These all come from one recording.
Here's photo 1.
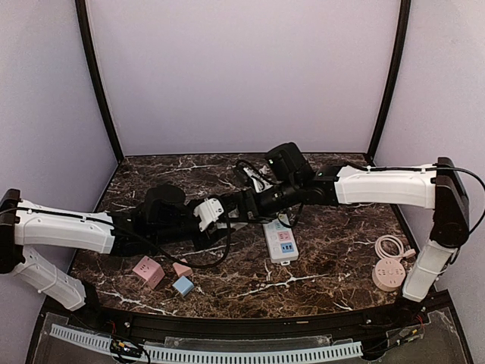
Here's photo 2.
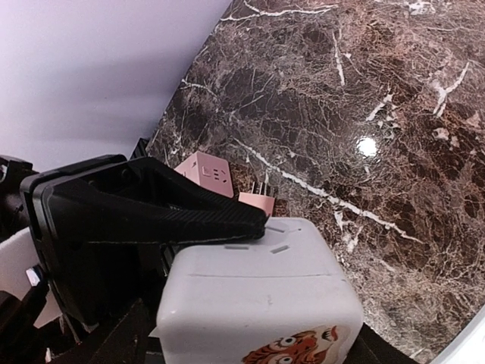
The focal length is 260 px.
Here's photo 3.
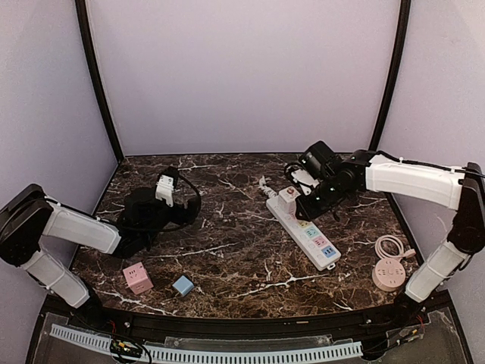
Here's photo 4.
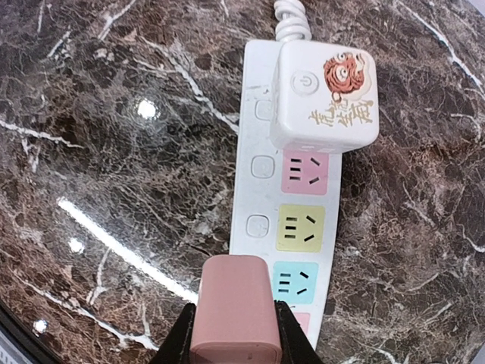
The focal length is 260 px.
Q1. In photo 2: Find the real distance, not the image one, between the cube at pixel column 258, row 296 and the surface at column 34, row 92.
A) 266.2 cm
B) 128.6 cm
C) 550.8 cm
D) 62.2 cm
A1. D)

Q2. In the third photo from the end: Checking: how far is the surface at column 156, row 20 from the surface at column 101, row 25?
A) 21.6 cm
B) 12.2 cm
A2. B)

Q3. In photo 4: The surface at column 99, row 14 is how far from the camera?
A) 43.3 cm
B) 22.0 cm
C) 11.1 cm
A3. B)

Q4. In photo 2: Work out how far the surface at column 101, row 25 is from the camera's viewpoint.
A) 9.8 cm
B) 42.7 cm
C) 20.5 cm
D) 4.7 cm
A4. B)

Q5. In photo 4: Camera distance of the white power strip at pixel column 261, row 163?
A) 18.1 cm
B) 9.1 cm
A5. A)

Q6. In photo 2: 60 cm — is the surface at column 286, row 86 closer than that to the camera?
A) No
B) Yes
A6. B)

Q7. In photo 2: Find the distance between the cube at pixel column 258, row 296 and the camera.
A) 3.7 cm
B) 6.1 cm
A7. B)

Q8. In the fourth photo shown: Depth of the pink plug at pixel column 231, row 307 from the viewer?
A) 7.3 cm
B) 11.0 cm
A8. A)

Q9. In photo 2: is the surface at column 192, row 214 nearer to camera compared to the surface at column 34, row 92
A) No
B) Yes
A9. B)

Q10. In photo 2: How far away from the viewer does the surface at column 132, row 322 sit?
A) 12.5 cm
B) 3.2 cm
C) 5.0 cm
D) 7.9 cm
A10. D)

